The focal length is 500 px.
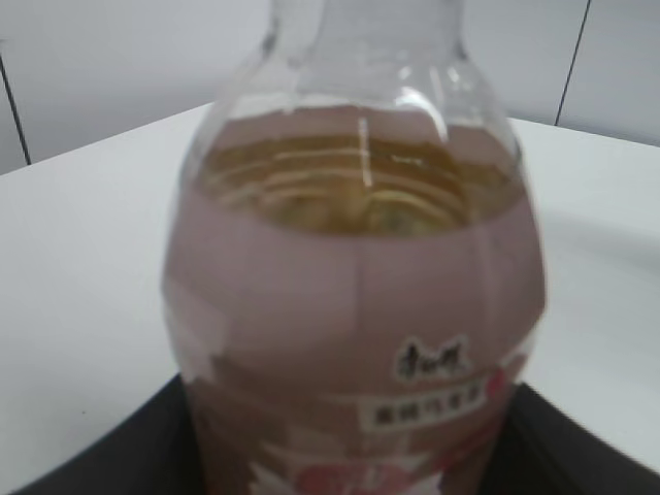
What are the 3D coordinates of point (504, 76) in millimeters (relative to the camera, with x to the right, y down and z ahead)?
(182, -166, 540)

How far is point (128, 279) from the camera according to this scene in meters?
0.240

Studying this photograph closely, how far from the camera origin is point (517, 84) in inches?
21.21

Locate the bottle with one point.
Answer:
[356, 310]

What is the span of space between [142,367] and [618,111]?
0.517 meters

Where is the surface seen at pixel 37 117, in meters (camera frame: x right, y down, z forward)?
(-0.246, -0.097, 0.426)

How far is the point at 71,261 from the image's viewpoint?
9.63 inches

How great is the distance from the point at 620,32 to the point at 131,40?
0.459 metres

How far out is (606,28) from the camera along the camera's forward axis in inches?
19.20

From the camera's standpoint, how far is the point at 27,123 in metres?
0.420

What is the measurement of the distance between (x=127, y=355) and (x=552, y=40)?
0.491 metres

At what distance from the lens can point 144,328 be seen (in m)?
0.214

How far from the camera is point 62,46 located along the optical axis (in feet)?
1.389

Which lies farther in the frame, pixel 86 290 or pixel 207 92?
pixel 207 92

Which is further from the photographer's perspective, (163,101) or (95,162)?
(163,101)

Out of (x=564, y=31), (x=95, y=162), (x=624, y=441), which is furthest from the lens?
(x=564, y=31)

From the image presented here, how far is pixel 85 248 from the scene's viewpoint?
0.255 m

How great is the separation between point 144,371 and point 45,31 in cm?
34.2
